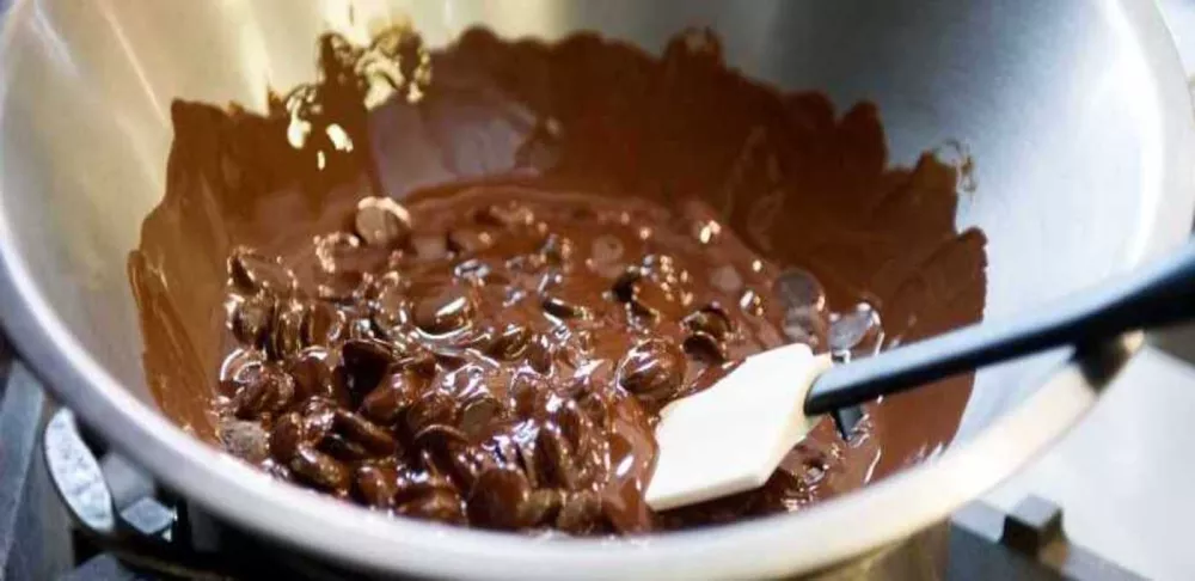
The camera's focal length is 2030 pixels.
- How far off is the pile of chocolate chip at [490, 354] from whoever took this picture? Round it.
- ~66 centimetres
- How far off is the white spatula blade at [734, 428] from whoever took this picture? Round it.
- ~60 centimetres
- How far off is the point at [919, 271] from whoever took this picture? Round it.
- ~69 centimetres
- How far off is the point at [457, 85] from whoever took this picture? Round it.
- ~74 centimetres
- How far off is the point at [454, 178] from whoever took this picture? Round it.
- ~75 centimetres
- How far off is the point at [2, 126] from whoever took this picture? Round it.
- ~57 centimetres
